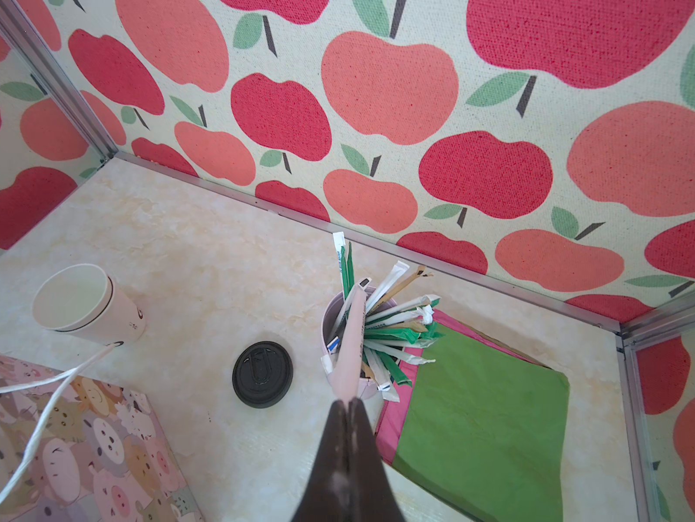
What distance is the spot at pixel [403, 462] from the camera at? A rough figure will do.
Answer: 0.39 m
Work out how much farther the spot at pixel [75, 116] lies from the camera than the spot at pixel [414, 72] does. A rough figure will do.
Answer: 0.26 m
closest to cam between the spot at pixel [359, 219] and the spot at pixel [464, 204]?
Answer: The spot at pixel [464, 204]
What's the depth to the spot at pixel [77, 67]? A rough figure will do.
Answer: 0.54 m
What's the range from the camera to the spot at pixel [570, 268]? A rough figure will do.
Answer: 0.50 m
